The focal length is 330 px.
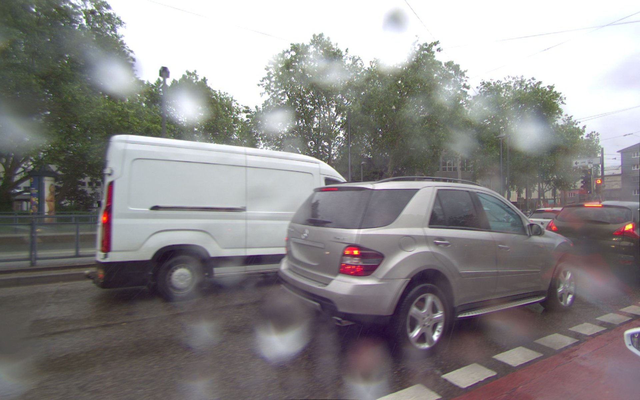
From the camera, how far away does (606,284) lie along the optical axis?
6.44m

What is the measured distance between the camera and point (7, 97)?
71.9 ft

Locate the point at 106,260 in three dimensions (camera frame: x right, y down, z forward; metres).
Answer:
(-3.00, 0.77, 4.55)

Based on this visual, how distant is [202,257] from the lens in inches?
205

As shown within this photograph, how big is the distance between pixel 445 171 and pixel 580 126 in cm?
2212

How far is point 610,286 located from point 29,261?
38.0 feet

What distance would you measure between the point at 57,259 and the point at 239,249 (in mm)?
4378

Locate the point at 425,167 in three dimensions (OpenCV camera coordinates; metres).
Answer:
(15.36, -4.95, 48.83)

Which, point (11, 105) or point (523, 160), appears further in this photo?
point (523, 160)

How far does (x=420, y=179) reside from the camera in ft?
180

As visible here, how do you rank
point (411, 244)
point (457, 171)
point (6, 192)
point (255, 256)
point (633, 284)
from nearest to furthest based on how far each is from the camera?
point (411, 244) → point (255, 256) → point (633, 284) → point (6, 192) → point (457, 171)

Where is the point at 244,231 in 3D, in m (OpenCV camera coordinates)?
(-1.31, 0.48, 5.53)

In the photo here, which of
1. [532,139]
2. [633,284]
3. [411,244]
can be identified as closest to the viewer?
[411,244]

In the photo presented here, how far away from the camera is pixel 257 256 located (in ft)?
18.5

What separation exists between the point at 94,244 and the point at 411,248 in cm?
427

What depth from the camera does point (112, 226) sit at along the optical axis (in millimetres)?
4569

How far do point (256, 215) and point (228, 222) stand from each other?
1.59ft

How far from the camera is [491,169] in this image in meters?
52.4

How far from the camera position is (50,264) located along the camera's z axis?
6924mm

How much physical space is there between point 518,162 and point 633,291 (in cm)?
4841

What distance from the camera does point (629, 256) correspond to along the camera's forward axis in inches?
249

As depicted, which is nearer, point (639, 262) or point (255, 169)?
point (255, 169)

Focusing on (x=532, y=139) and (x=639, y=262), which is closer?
(x=639, y=262)
